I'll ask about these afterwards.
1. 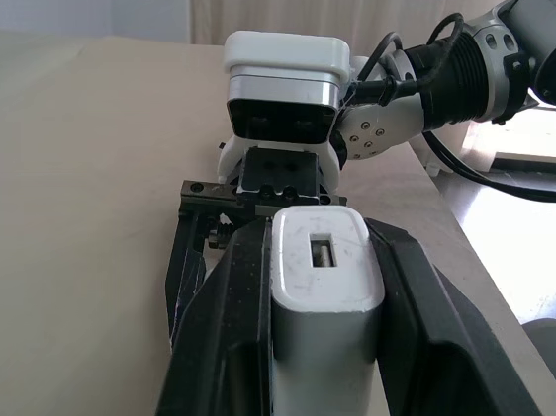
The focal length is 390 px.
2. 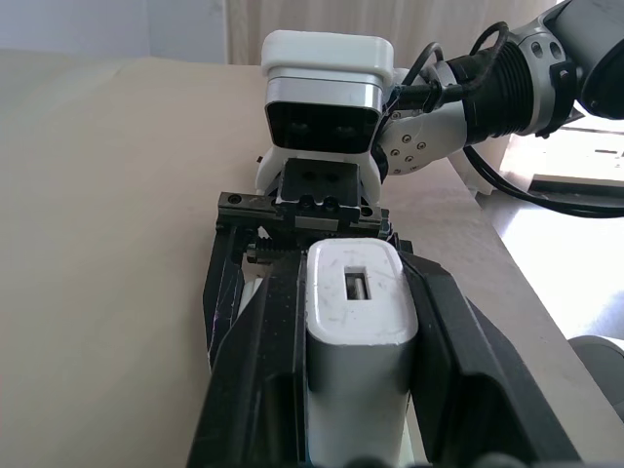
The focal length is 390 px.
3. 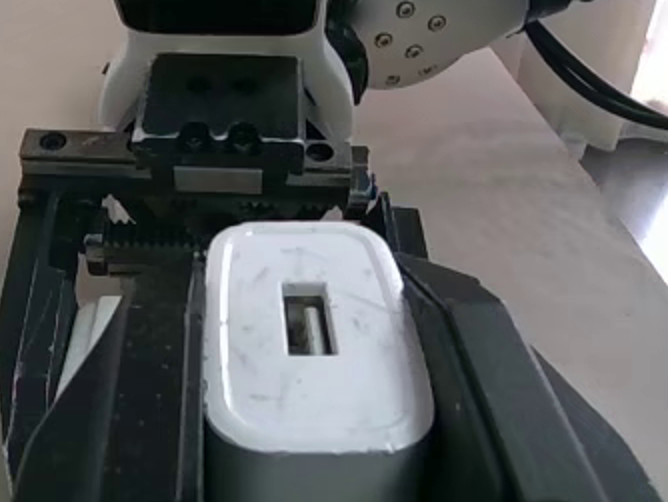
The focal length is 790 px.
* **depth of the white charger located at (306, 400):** 76 millimetres
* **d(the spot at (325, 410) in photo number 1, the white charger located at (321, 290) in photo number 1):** 31 millimetres
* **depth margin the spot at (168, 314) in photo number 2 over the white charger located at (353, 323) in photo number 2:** 118 millimetres
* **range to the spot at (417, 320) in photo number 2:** 74 millimetres
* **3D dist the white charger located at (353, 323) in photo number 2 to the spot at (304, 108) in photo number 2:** 91 millimetres
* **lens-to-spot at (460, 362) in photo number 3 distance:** 75 millimetres
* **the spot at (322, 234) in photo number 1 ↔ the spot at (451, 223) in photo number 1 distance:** 210 millimetres
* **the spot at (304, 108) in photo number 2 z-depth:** 140 millimetres
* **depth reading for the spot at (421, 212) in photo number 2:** 288 millimetres
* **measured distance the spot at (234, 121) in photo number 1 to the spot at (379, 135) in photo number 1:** 123 millimetres
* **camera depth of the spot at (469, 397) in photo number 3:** 71 millimetres
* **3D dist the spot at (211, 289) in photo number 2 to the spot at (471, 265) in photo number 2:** 164 millimetres
